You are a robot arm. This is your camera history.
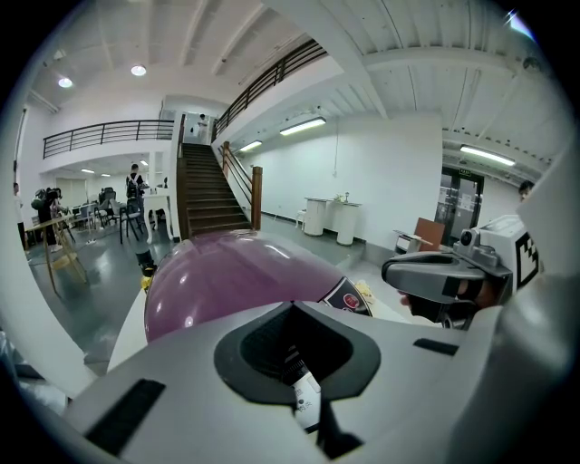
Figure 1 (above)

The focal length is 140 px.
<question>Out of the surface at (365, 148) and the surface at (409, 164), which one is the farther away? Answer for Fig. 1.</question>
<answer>surface at (365, 148)</answer>
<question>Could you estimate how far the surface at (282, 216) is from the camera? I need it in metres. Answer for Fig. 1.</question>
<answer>4.06</answer>
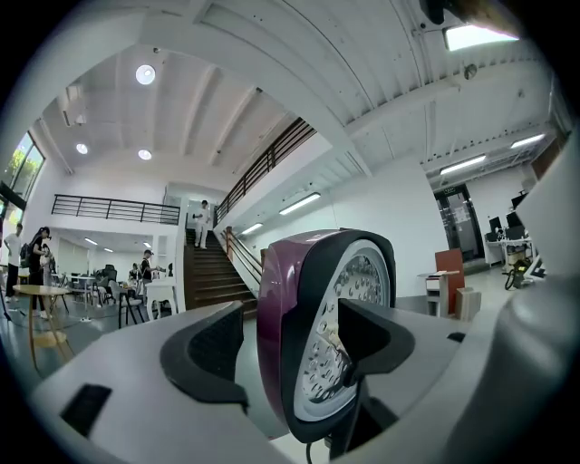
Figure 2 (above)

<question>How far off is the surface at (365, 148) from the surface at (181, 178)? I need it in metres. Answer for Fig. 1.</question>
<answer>3.18</answer>
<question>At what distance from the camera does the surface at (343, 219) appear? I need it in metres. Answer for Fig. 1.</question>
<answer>2.30</answer>
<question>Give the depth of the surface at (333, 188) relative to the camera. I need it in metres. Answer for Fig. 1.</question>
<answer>2.77</answer>
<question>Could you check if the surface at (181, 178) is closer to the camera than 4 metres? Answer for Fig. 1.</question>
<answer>Yes</answer>
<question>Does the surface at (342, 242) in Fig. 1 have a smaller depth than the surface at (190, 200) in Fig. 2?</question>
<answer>Yes</answer>
